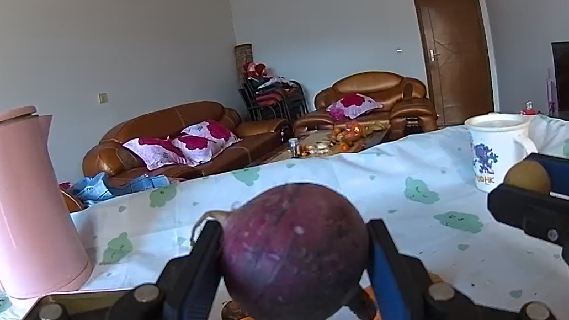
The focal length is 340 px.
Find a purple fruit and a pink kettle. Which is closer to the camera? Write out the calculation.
Purple fruit: pixel (296, 246), depth ≈ 9.0 cm
Pink kettle: pixel (35, 251), depth ≈ 29.1 cm
Compare the depths: 9.0 < 29.1
Closer: purple fruit
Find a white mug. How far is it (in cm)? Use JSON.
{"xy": [501, 141], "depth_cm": 37.9}
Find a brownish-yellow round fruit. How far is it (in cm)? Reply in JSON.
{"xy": [528, 176], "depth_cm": 12.7}
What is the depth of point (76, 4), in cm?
236.4
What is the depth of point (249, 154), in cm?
297.5
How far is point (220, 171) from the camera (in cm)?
257.0
